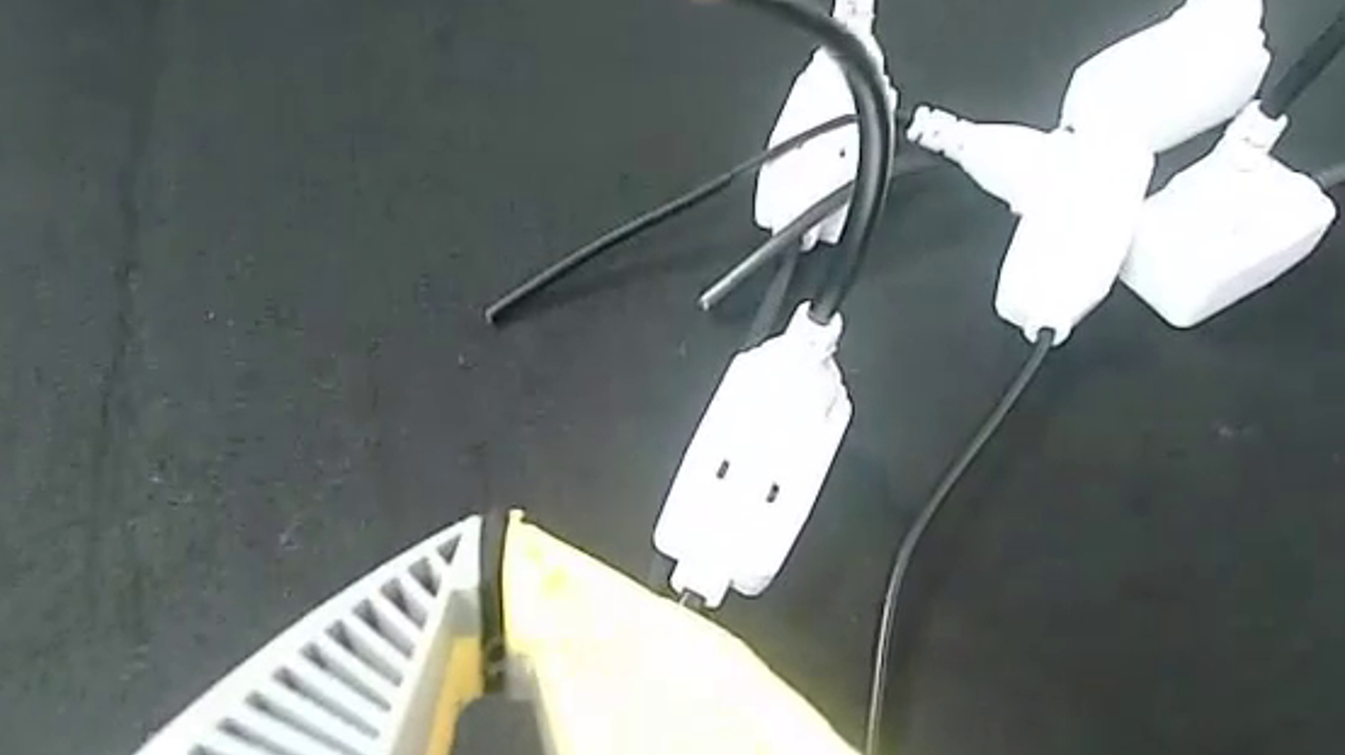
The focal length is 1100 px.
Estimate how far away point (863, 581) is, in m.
0.248
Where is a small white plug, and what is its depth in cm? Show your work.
Pixel: (1236, 219)
Edges: (1147, 300), (1291, 169)
Apparent size = sqrt((1291 - 1147)^2 + (300 - 169)^2) = 195 px
Physical size ≈ 5.0 cm
Depth = focal length * physical size / apparent size = 1100 * 5.0 / 195 = 28.2 cm
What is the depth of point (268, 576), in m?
0.256
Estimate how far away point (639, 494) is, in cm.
26.3
